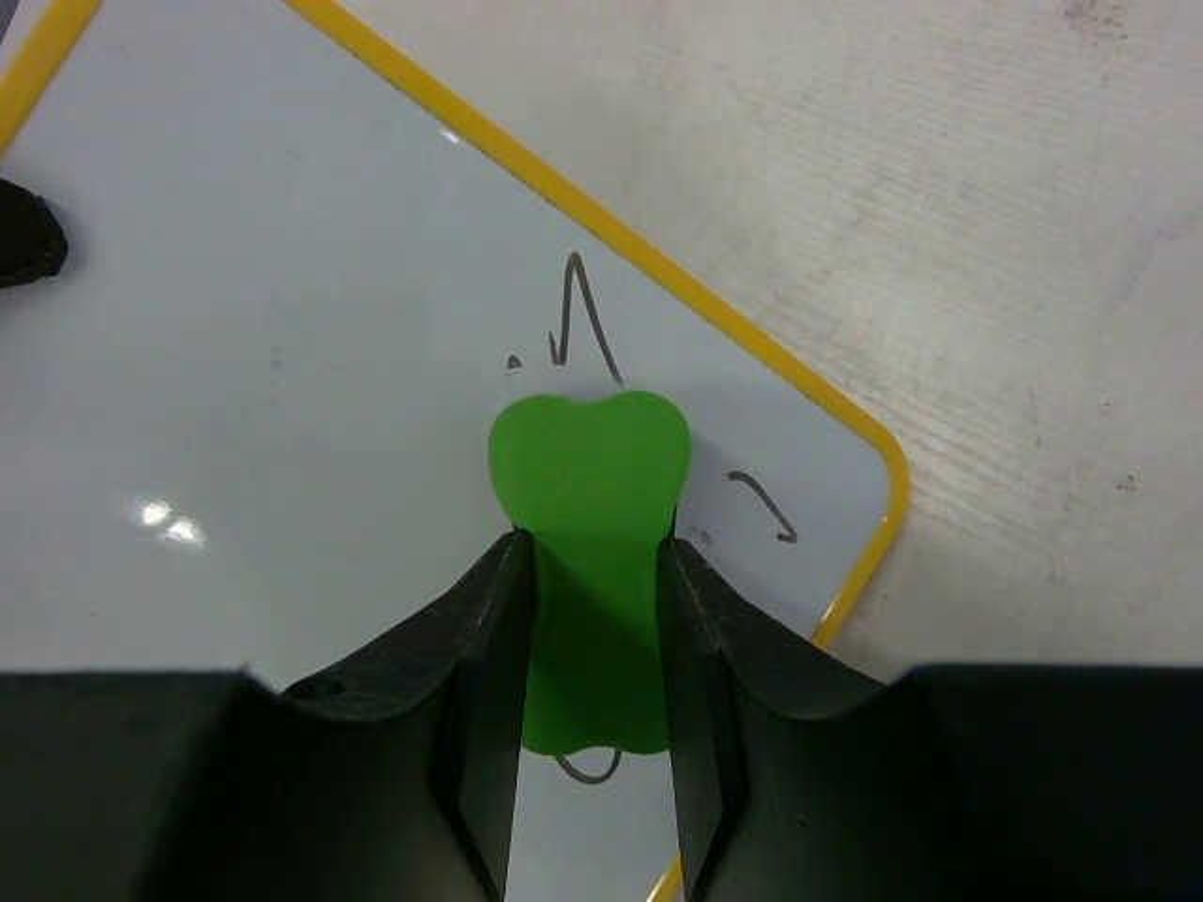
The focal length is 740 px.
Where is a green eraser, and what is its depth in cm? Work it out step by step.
Position in the image: (587, 472)
Endpoints: (587, 400), (603, 746)
Span in the image = sqrt((603 - 587)**2 + (746 - 400)**2) = 346 px
Physical span ~ 6.7 cm
Depth = focal length * physical span / span in the image = 740 * 6.7 / 346 = 14.3 cm
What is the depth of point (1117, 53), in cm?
19.9
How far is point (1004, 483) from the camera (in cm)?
19.8
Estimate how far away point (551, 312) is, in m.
0.160
